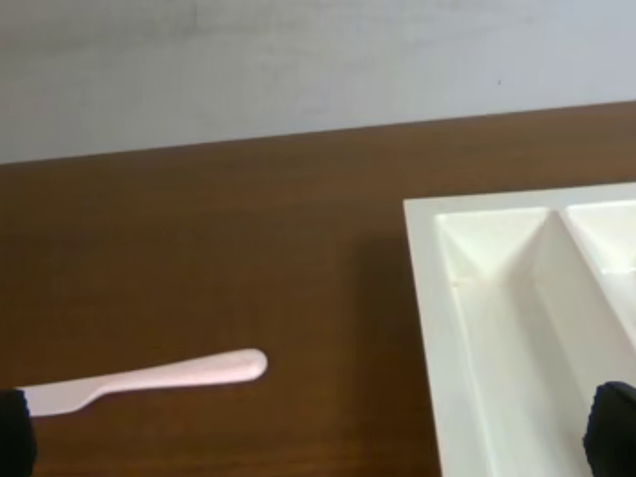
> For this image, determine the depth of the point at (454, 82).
About 577 millimetres.
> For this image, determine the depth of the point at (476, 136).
About 552 millimetres.
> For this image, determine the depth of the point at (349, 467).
About 277 millimetres.
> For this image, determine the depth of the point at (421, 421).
About 293 millimetres.
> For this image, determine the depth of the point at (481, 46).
About 556 millimetres.
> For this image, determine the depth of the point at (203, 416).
About 311 millimetres.
